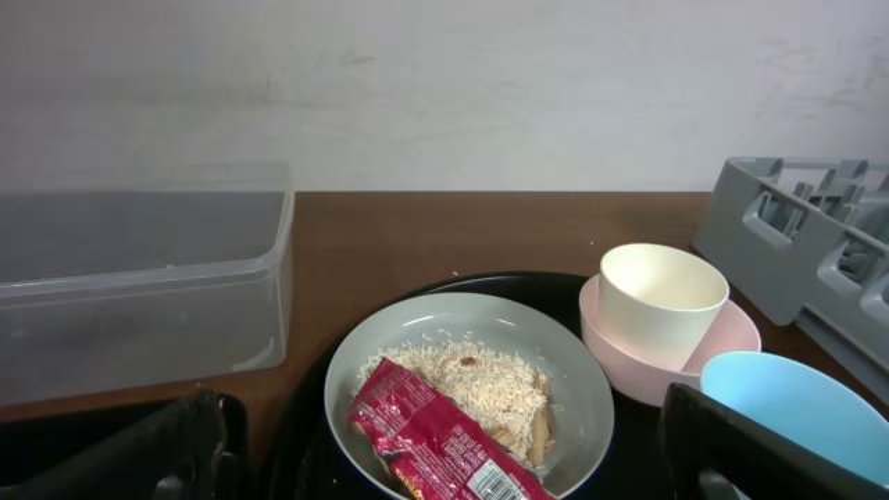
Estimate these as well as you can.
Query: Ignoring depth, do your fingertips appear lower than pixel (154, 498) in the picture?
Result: no
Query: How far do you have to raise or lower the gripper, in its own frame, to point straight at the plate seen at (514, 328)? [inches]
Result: down by 5.6 in
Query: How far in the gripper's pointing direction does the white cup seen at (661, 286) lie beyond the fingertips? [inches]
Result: about 8.1 in
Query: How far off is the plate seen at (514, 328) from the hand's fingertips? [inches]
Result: about 10.8 in
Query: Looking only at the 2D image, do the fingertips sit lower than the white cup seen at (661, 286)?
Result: yes
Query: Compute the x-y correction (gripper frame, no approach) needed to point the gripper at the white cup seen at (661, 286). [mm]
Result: right by 154 mm, then down by 91 mm
